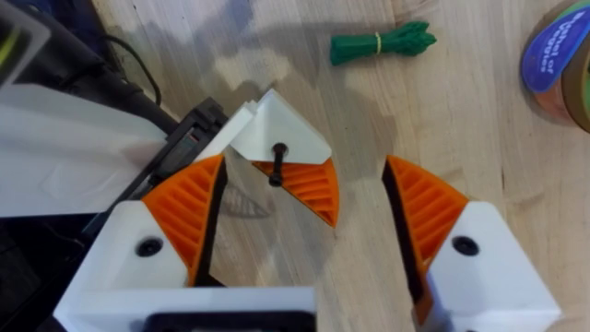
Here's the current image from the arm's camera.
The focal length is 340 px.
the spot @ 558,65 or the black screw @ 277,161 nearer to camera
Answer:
black screw
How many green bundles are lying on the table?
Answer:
Just one.
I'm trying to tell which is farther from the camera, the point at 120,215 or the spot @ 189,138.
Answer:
spot @ 189,138
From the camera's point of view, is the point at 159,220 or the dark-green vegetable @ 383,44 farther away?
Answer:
dark-green vegetable @ 383,44
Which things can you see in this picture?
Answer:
There are white and orange gripper fingers, a green bundle with a band around it, part of a round container with a blue label, and some dark equipment on a wooden surface.
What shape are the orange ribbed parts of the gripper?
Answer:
They are wedge-shaped, a bit like slices of a fan.
